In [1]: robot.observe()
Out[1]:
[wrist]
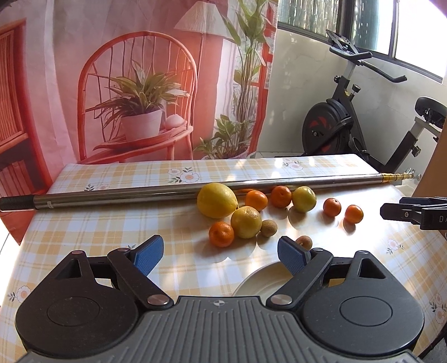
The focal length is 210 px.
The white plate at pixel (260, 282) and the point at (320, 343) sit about 205 mm from each other.
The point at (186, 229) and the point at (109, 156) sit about 404 mm from each other.
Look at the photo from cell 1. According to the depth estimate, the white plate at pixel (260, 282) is 230 mm from the camera.
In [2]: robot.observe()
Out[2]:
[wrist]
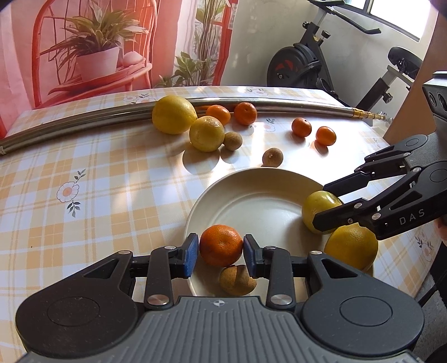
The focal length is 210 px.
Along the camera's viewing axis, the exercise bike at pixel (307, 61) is 1002 mm out.
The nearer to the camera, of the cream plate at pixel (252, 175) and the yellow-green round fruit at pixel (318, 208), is the yellow-green round fruit.
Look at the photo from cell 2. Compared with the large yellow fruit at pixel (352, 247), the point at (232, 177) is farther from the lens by 65 mm.
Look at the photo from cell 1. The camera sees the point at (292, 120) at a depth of 1505 mm.
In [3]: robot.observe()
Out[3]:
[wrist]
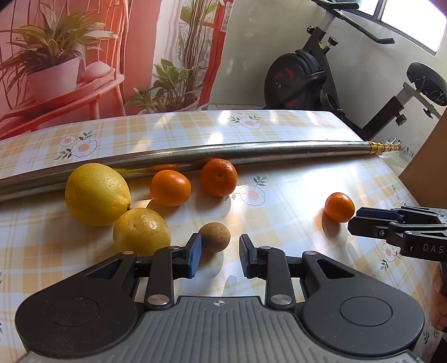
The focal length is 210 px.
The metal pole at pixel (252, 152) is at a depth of 250 mm.
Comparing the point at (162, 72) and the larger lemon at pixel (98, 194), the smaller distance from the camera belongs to the larger lemon at pixel (98, 194).
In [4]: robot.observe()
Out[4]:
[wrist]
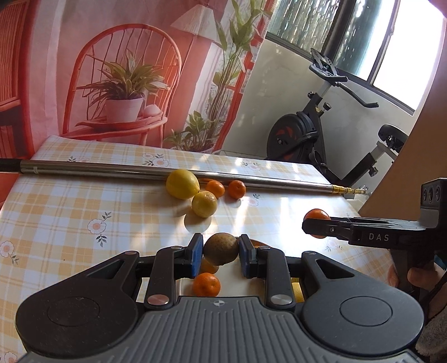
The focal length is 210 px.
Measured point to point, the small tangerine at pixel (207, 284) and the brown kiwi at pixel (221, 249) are 127 mm apart.
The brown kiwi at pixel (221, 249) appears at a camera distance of 139 mm.
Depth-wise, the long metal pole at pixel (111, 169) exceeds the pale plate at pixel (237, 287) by 85 mm.
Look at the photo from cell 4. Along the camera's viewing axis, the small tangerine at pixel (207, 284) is 239 mm out.
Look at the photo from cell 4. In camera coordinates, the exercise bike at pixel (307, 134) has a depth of 1221 mm.
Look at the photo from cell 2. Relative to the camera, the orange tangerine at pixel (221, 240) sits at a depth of 144 mm.
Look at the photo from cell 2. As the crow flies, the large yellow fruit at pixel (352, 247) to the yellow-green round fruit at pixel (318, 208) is 54 mm.
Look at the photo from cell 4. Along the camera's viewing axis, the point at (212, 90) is 883 mm out.
